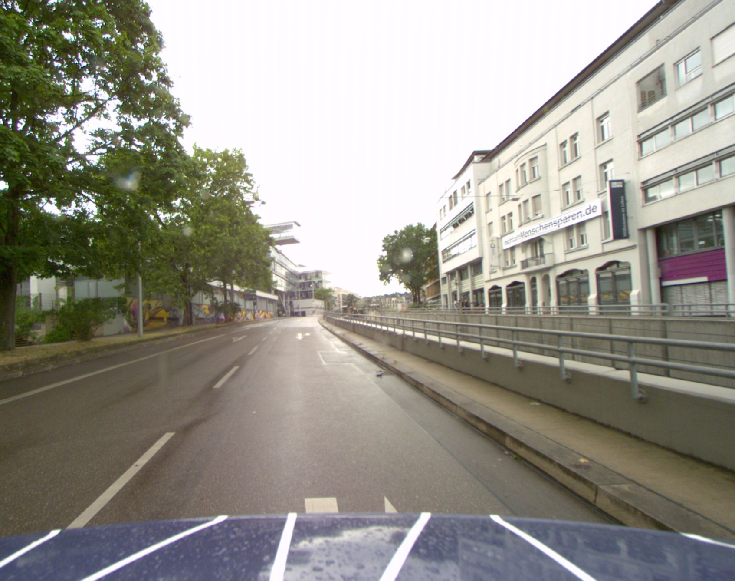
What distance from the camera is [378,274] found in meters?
81.3

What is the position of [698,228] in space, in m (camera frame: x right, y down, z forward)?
(18.55, -3.43, 27.36)

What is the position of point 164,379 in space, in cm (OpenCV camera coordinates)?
(-526, 230, 925)

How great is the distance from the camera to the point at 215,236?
2388cm

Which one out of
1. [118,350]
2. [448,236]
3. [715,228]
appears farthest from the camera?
[448,236]

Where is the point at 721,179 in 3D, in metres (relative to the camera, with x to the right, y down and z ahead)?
(17.95, -5.61, 25.14)

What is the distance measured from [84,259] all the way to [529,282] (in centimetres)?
3746

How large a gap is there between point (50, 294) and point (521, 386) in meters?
35.6

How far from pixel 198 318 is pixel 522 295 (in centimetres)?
3493

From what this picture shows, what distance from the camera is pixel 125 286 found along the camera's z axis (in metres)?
24.8

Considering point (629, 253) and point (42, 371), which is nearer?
point (42, 371)

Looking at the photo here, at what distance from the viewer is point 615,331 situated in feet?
51.6

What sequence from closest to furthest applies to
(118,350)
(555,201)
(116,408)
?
(116,408) → (118,350) → (555,201)

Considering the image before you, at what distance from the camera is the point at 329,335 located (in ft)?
77.4

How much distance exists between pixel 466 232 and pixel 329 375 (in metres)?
47.4

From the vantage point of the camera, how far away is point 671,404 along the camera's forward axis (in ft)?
13.0

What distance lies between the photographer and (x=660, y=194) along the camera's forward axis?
1119 inches

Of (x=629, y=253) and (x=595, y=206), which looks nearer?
(x=629, y=253)

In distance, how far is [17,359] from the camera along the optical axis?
1091cm

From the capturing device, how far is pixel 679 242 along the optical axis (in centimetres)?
2859

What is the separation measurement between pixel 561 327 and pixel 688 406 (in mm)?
15570

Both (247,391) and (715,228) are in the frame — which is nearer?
(247,391)

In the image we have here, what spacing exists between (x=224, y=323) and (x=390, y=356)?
96.3ft
